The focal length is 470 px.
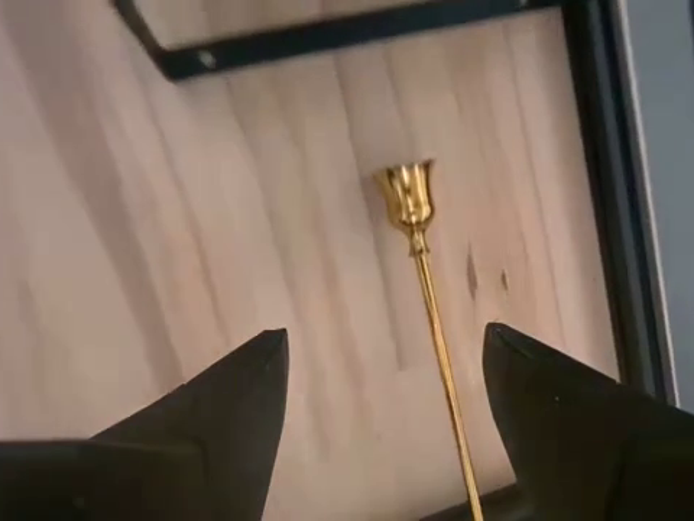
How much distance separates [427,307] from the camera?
262 mm

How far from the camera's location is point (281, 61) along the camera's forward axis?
0.23m

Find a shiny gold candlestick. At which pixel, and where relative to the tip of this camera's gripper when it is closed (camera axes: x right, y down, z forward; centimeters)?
[425, 290], offset (3.3, -0.3, 15.0)

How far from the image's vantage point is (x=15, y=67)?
0.21 m

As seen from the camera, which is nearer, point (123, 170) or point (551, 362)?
point (551, 362)

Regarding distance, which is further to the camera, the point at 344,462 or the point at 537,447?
the point at 344,462

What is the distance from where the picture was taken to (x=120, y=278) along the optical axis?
0.759 ft

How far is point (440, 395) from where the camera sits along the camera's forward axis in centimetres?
27.2

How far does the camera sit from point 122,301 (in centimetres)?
23.2

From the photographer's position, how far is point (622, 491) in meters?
0.06

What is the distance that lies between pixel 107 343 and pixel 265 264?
0.09 meters

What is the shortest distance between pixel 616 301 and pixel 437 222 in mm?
124

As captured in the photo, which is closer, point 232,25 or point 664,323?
point 232,25

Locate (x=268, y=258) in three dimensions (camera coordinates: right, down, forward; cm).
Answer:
(-4.1, -0.1, 24.4)

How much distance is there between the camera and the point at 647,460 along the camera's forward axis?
0.06 m

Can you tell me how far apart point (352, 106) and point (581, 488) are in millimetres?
210

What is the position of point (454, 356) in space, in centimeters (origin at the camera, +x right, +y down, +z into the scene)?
(6.2, 5.6, 27.1)

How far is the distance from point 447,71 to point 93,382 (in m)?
0.24
